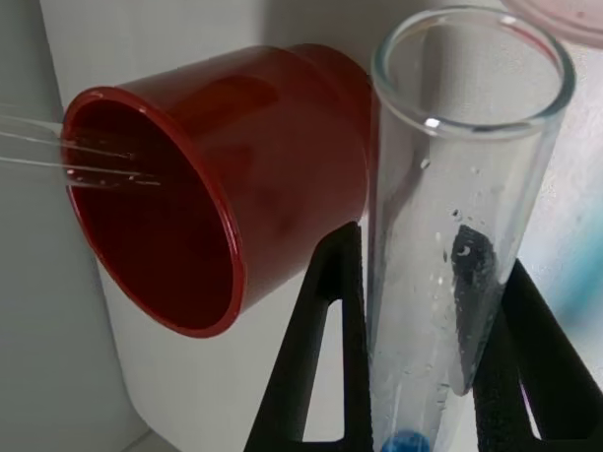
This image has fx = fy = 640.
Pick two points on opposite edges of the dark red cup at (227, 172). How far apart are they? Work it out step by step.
Real size ≈ 7.6 cm
Edge pixels: (199, 62), (260, 298)
Size in the image = √((260 - 199)² + (298 - 62)²) = 244 px
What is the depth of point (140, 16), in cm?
29.1
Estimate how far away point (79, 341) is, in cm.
45.7
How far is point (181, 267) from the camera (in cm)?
22.9
